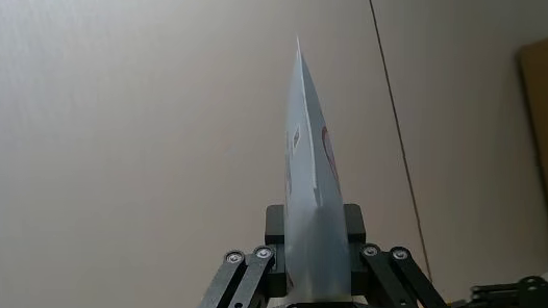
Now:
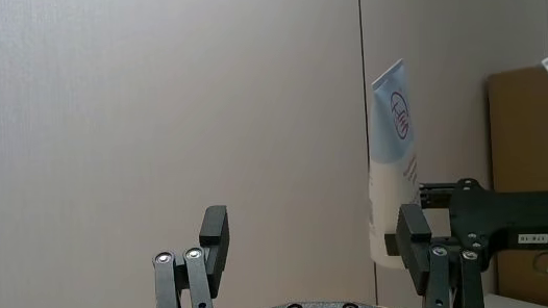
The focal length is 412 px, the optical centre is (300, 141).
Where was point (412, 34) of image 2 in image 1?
[431, 27]
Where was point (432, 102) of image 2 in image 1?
[463, 89]
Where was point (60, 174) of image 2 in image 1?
[125, 236]
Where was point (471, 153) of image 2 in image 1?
[512, 131]
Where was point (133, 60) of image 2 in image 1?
[169, 120]
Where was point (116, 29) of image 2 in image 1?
[149, 96]
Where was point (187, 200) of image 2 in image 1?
[238, 236]
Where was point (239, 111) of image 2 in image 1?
[272, 144]
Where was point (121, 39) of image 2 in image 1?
[155, 103]
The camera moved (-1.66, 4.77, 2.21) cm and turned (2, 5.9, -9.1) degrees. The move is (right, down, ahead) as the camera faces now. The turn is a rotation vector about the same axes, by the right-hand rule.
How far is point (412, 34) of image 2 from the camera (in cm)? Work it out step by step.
Match in image 1: (431, 27)
Lens distortion: small
Without the rotation = (431, 27) rotated by (-2, -5.9, 9.1) degrees = (399, 63)
Disparity in y = 63 - 34 = 29 px
Pixels from centre = 63 - 141 = -78 px
Depth = (focal length * move down - pixels from centre * move ahead) / disparity = (412 * 4.77 - (-78) * 2.21) / 29 = (1965.24 - (-172.38)) / 29 = 2137.62 / 29 = 73.7 cm
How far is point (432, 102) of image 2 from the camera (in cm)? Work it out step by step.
Match in image 1: (463, 89)
Lens distortion: small
Without the rotation = (463, 89) rotated by (-2, -5.9, 9.1) degrees = (420, 127)
Disparity in y = 127 - 102 = 25 px
Pixels from centre = 127 - 141 = -14 px
Depth = (focal length * move down - pixels from centre * move ahead) / disparity = (412 * 4.77 - (-14) * 2.21) / 25 = (1965.24 - (-30.94)) / 25 = 1996.18 / 25 = 79.8 cm
